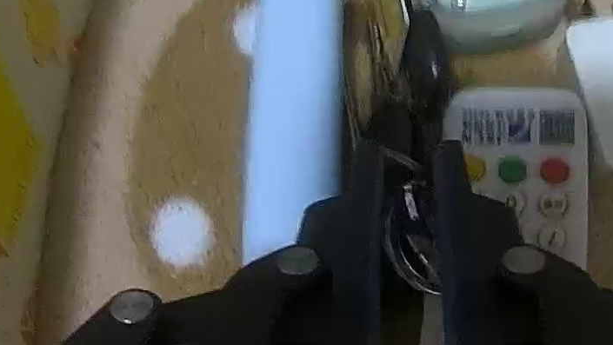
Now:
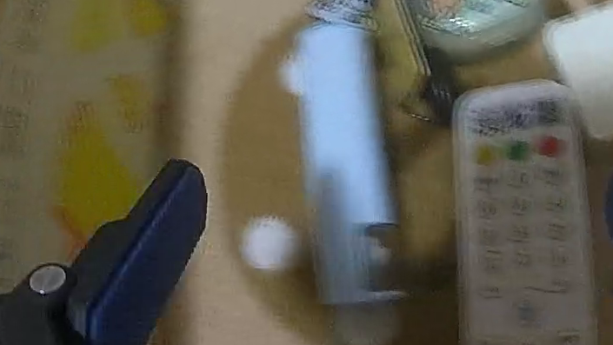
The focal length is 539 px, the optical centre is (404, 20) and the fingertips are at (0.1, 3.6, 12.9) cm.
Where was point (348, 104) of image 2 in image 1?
[308, 76]
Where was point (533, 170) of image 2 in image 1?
[526, 196]
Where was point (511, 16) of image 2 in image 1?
[525, 2]
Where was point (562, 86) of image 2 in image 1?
[576, 98]
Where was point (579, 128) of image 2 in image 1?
[589, 152]
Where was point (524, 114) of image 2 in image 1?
[526, 124]
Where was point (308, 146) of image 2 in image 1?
[250, 120]
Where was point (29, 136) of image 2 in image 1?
out of view
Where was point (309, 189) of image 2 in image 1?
[242, 174]
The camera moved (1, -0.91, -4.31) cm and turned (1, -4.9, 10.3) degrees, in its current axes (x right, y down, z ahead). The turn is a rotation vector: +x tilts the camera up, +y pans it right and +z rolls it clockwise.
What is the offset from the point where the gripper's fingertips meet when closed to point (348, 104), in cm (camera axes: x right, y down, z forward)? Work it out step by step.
In image 1: (308, 76)
Lens distortion: small
With the camera's turn undone = (308, 76) rotated by (-1, 4.9, -10.3) degrees = (367, 97)
Disparity in x = 367 - 348 = 19 px
Pixels from centre = 367 - 404 = -37 px
Depth = (focal length · move right - pixels from centre · move ahead) / disparity = (539 · 1 - (-37) · (-4.31)) / 19 = (539 - 159.47) / 19 = 379.53 / 19 = 20.0 cm
Right of the camera = (x - centre x) · depth / focal length = (348 - 404) · 20.0 / 539 = -2.1 cm
Down from the camera = (y - centre y) · depth / focal length = (104 - 20) · 20.0 / 539 = 3.1 cm
Offset = (right, down, depth) - fingertips = (-2.1, 3.1, 20.0) - (0.1, 3.6, 12.9) = (-2.2, -0.5, 7.1) cm
If I closed now, would that point be between the fingertips? no
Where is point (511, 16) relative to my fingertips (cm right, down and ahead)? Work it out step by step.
In image 1: (525, 2)
Lens distortion: small
With the camera's turn undone = (525, 2) rotated by (-1, 4.9, -10.3) degrees = (570, -15)
Disparity in x = 570 - 511 = 59 px
Pixels from centre = 570 - 404 = 166 px
Depth = (focal length · move right - pixels from centre · move ahead) / disparity = (539 · 1 - 166 · (-4.31)) / 59 = (539 - (-715.46)) / 59 = 1254.46 / 59 = 21.3 cm
Right of the camera = (x - centre x) · depth / focal length = (511 - 404) · 21.3 / 539 = 4.2 cm
Down from the camera = (y - centre y) · depth / focal length = (16 - 20) · 21.3 / 539 = -0.2 cm
Offset = (right, down, depth) - fingertips = (4.2, -0.2, 21.3) - (0.1, 3.6, 12.9) = (4.1, -3.8, 8.4) cm
If I closed now, would that point be between the fingertips? no
